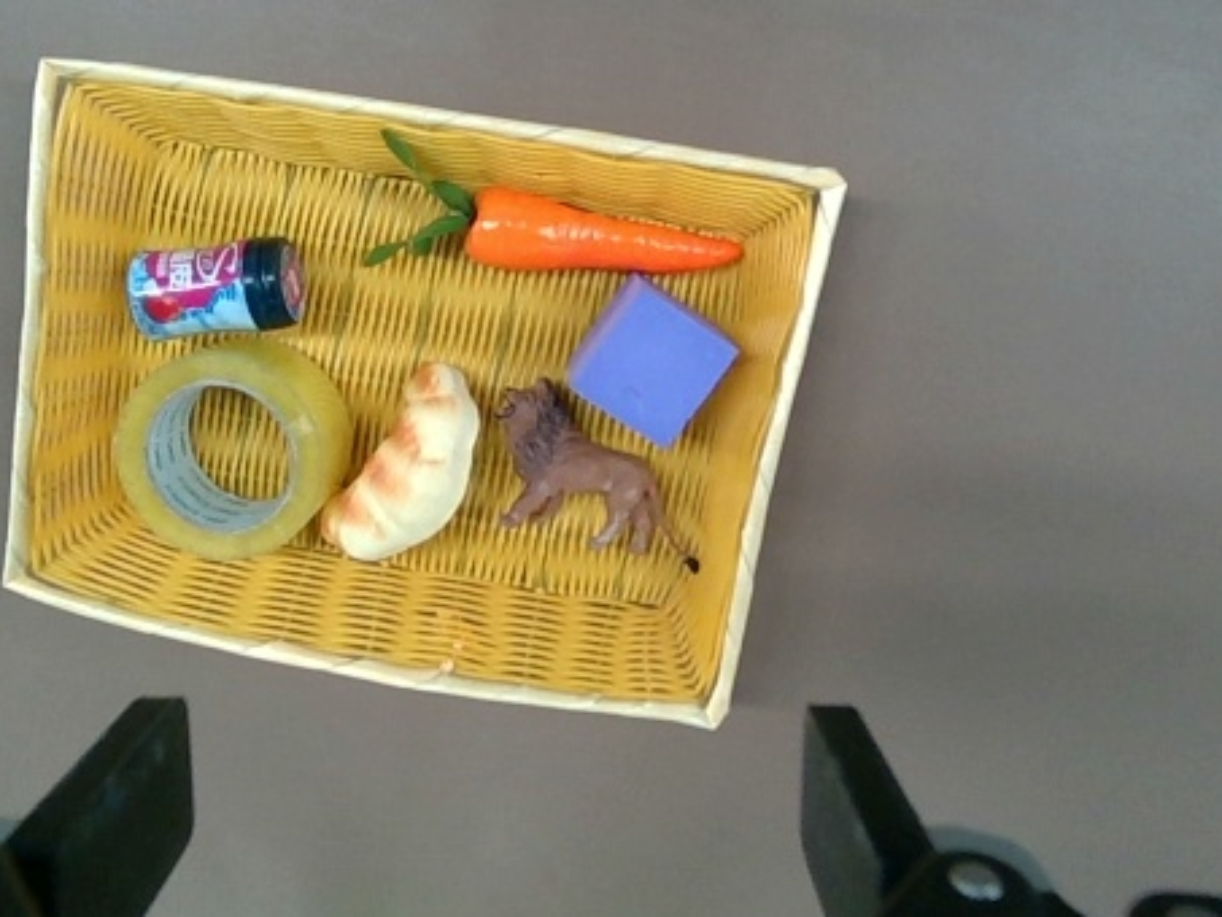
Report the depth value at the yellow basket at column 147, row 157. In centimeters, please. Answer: 55.7 cm
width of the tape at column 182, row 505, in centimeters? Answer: 11.9 cm
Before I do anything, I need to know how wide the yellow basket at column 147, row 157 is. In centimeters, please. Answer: 38.3 cm
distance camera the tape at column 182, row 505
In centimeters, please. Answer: 55.2 cm
